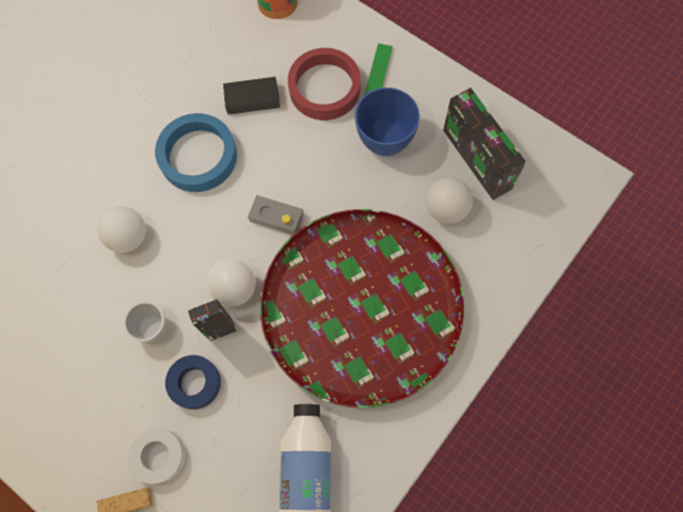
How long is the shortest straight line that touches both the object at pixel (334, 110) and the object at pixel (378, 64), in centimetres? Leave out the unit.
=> 0.6
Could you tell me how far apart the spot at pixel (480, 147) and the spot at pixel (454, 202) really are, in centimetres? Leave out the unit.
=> 7.3
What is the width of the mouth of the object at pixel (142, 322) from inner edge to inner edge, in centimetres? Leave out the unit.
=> 4.2
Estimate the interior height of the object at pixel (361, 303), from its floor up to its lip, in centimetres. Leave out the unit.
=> 2.1
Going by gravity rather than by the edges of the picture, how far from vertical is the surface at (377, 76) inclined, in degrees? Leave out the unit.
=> 89
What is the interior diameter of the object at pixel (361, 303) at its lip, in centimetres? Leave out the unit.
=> 23.5
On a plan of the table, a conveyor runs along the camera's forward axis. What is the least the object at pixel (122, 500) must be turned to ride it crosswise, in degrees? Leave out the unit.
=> 14
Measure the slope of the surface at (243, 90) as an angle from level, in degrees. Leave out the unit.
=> 0
